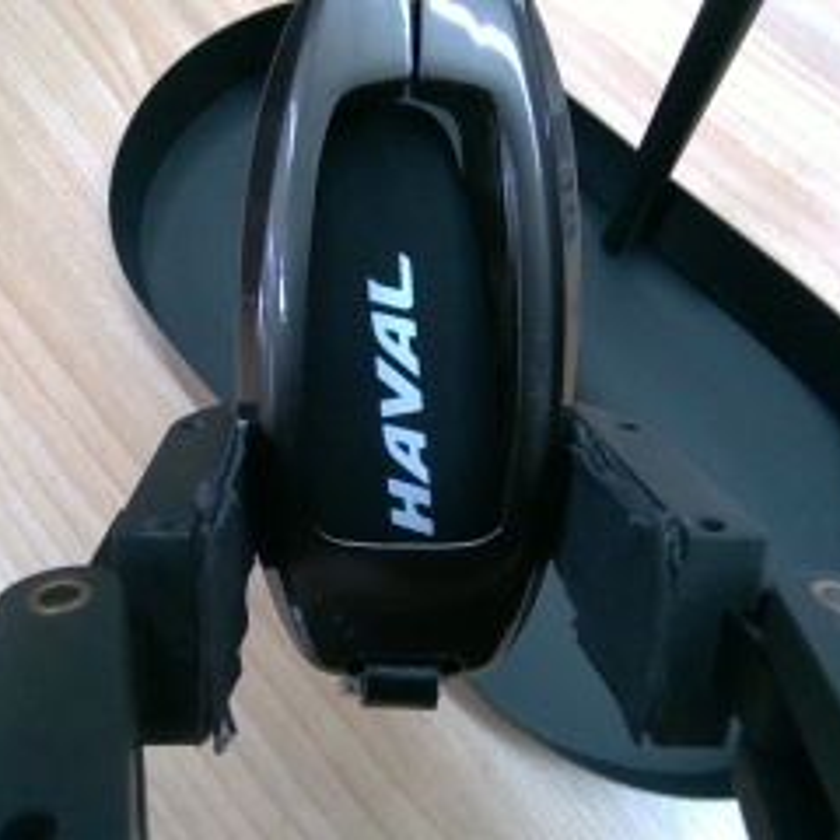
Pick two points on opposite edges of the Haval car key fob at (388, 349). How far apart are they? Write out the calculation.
True span ≈ 3.9 cm
Edges: (243, 344), (572, 356)
Apparent span = √((572 − 243)² + (356 − 344)²) = 329 px
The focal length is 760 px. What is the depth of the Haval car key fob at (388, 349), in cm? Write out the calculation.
Distance = focal length × true span ÷ apparent span = 760 × 3.9 ÷ 329 = 9.0 cm
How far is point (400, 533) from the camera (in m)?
0.091
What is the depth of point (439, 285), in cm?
8.9
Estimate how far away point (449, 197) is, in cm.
8.8
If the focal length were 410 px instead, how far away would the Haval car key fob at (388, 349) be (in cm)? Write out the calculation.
Distance = focal length × true span ÷ apparent span = 410 × 3.9 ÷ 329 = 4.9 cm
